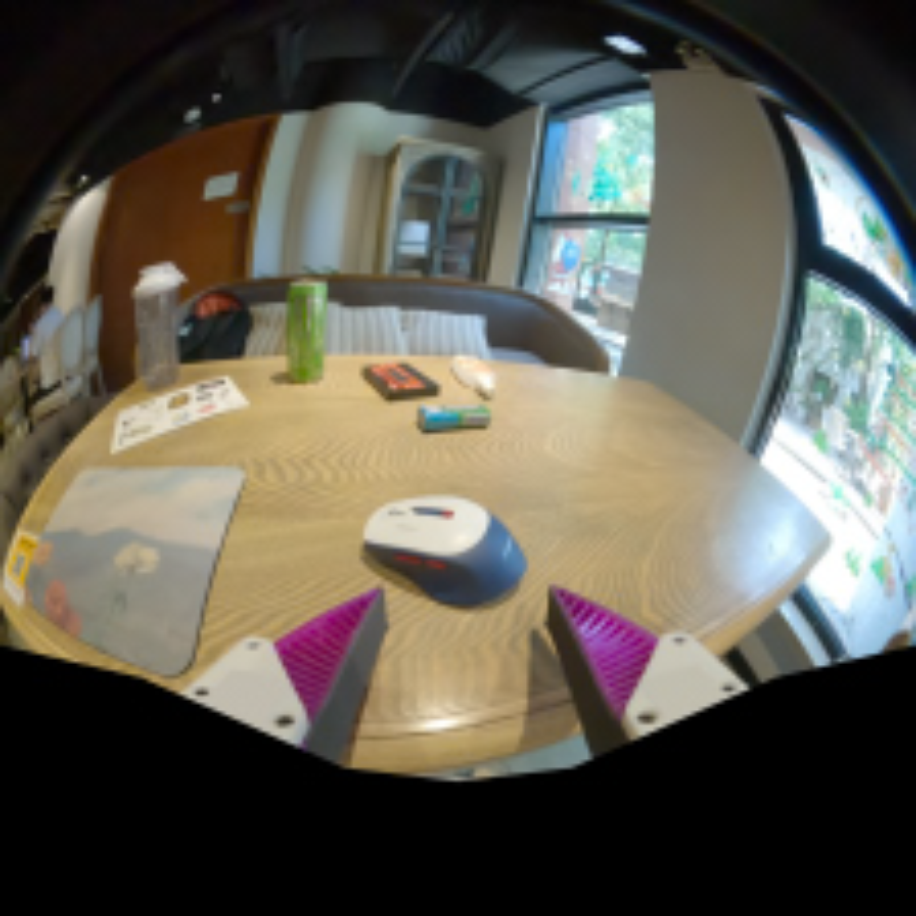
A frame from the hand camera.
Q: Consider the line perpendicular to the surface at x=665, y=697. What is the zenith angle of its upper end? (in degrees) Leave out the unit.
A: 32
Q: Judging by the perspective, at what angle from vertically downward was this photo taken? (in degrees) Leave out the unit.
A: 59
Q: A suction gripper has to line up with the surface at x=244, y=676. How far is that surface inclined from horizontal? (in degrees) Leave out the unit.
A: 30
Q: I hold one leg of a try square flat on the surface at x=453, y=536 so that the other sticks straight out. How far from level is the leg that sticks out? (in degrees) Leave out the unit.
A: 77
